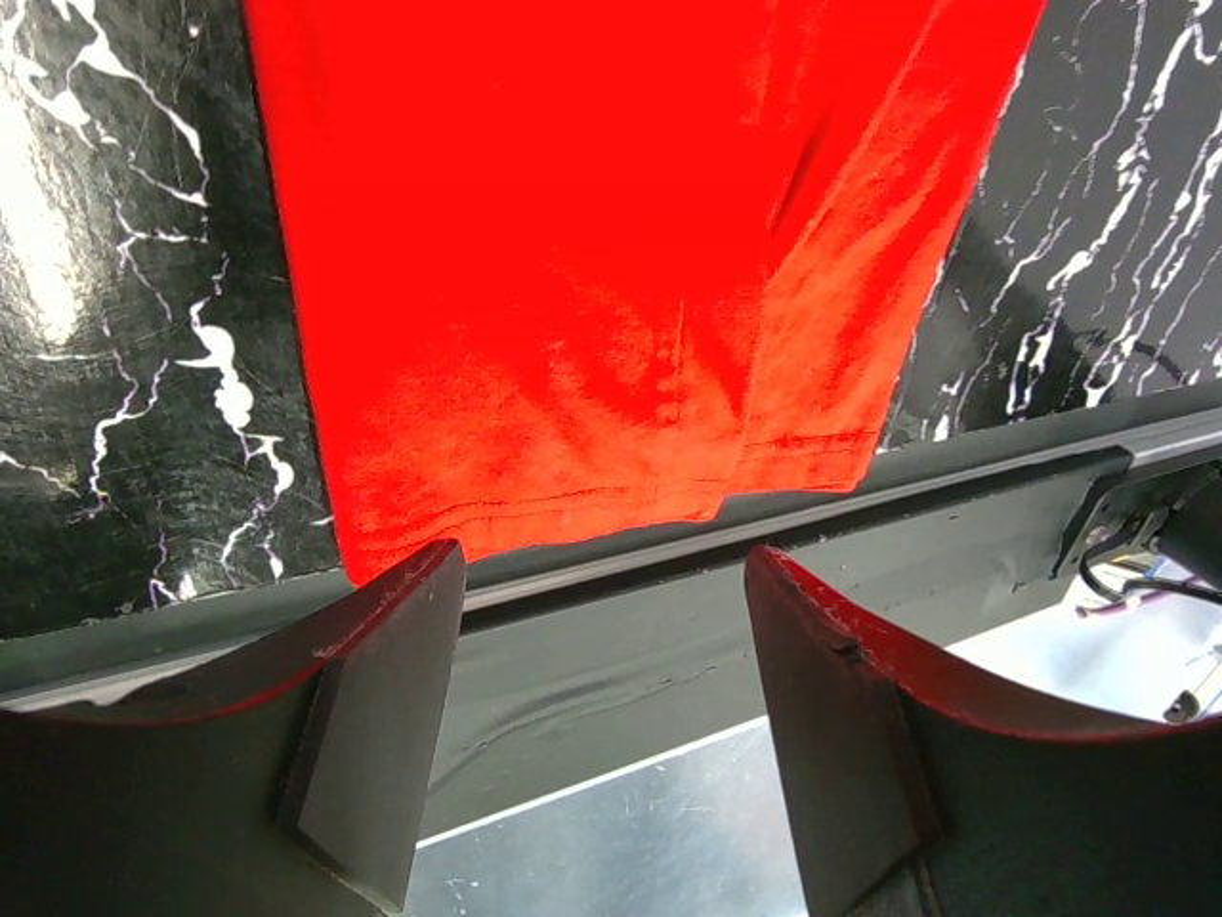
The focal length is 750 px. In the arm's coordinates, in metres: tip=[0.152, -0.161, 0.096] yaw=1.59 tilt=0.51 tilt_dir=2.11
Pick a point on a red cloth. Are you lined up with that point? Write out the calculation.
Red cloth: at (617, 249)
Where the gripper would land: (481, 381)
Error right in the image ≈ 0.041 m
Error up in the image ≈ 0.032 m
Image right, in the arm's axes = (cos(yaw), sin(yaw)) = (cos(1.59), sin(1.59)) = (-0.019, 1.000)
Image up, in the arm's axes = (-sin(yaw), cos(yaw)) = (-1.000, -0.019)
Move = error right * image right + error up * image up = 0.041 * (-0.019, 1.000) + 0.032 * (-1.000, -0.019) = (-0.033, 0.040) m
New position = tip + move = (0.152, -0.161) + (-0.033, 0.040) = (0.119, -0.121) m
Distance to move = sqrt((-0.033)^2 + 0.040^2) = 0.052 m
Lined up (within 0.02 m)? 0.052 >= 0.02, so no
